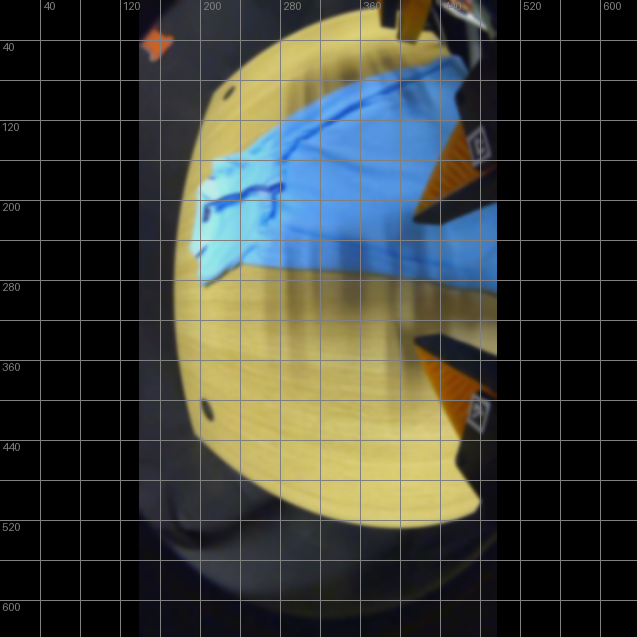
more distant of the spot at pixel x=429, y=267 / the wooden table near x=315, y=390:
The wooden table near x=315, y=390.
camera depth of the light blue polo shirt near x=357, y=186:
0.230m.
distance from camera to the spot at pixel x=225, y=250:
0.359m.
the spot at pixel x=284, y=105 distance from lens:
0.276m.
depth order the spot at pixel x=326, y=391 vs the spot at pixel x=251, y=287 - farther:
The spot at pixel x=251, y=287.
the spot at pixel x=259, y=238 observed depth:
0.317m.
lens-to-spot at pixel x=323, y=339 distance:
0.282m.
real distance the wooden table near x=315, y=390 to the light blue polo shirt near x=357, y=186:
0.270m.
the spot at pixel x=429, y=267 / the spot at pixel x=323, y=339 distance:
0.165m.
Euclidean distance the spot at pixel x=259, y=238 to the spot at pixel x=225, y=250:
0.097m.
